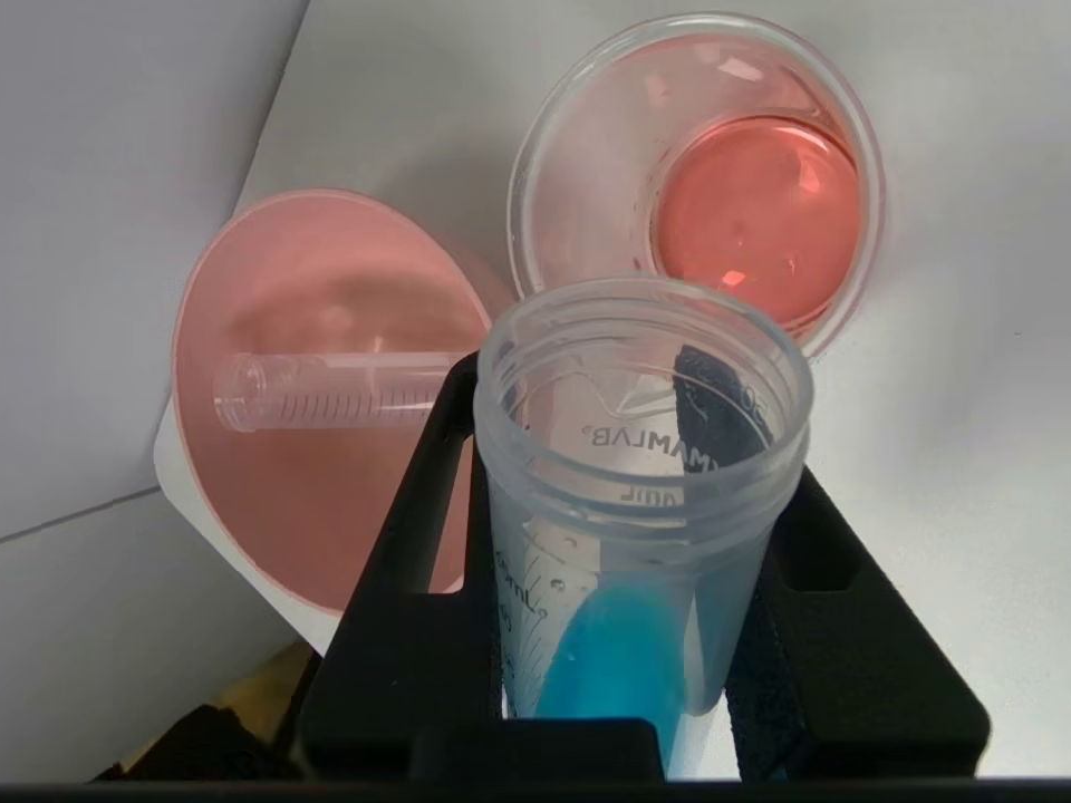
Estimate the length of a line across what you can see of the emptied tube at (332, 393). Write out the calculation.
Real size ≈ 2.9 cm
Endpoints: (332, 354), (333, 429)
Size in pixels = √((333 − 332)² + (429 − 354)²) = 75 px
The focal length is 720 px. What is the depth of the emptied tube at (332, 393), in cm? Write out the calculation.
Distance from the camera = focal length × real size / size in pixels = 720 × 2.9 / 75 = 27.8 cm
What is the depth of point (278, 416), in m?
0.282
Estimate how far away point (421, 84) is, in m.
0.295
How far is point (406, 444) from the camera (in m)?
0.316
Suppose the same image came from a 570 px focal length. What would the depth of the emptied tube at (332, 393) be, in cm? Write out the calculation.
Distance from the camera = focal length × real size / size in pixels = 570 × 2.9 / 75 = 22.0 cm
